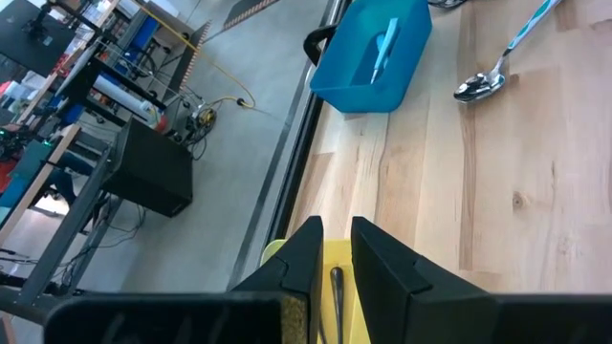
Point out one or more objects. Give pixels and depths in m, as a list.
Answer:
- dark utensil (336,292): 0.343 m

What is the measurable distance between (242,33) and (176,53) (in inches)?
61.88

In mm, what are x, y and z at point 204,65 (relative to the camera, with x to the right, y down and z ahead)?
(-1210, -1268, 3570)

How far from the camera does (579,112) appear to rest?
284mm

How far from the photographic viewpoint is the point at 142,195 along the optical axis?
2164 millimetres

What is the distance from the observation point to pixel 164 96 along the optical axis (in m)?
3.578

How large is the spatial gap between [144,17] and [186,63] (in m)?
0.836

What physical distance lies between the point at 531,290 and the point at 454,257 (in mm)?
63

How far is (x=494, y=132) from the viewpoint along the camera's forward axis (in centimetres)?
32.4

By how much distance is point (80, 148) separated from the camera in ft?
8.091

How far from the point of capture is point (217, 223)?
6.659ft

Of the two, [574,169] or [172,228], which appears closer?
[574,169]

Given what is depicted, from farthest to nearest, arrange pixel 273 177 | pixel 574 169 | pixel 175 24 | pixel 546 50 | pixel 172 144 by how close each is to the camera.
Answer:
pixel 175 24, pixel 172 144, pixel 273 177, pixel 546 50, pixel 574 169

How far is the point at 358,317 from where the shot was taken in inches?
10.95

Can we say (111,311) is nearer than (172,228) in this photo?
Yes

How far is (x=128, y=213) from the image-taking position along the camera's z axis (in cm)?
279.2

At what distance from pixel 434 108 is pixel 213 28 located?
4.267m

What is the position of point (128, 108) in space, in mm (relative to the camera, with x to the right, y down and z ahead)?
(-1863, -688, 3182)
